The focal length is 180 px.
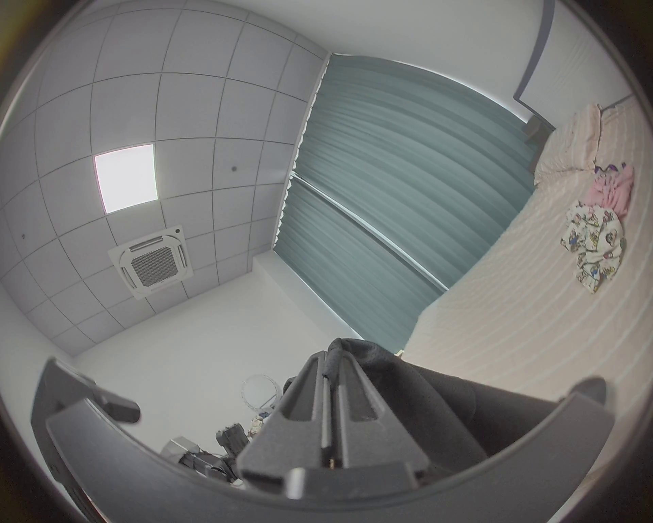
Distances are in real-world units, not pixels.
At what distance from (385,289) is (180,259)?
2773mm

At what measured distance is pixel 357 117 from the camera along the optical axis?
63.81 inches

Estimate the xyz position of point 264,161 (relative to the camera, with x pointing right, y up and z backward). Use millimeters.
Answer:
(-813, 1316, -2067)

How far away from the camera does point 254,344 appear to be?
2.415 meters

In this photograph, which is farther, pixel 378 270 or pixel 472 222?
pixel 378 270

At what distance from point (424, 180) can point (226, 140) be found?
82.33 inches

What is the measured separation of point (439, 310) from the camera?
1.250 m

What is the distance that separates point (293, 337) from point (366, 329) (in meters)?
1.167

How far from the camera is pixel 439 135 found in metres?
1.231

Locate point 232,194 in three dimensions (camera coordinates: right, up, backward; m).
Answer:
(-1.215, 0.873, -2.034)

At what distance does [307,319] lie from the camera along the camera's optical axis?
8.846ft

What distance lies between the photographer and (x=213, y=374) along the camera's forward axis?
1907 mm

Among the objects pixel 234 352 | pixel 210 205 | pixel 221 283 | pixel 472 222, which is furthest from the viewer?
pixel 221 283

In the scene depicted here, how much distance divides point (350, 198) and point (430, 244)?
1.063 m

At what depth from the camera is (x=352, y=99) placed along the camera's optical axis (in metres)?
1.553

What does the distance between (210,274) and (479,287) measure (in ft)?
10.982

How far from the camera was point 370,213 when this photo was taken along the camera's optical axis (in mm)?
1979

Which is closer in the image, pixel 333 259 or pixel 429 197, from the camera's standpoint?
pixel 429 197

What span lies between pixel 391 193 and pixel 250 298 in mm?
2720

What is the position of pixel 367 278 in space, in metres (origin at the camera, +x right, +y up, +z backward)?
(0.555, -0.214, -2.302)

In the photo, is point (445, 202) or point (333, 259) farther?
point (333, 259)

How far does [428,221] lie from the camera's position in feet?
5.237

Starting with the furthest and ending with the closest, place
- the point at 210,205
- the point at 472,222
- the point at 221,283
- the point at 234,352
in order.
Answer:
the point at 221,283
the point at 234,352
the point at 210,205
the point at 472,222
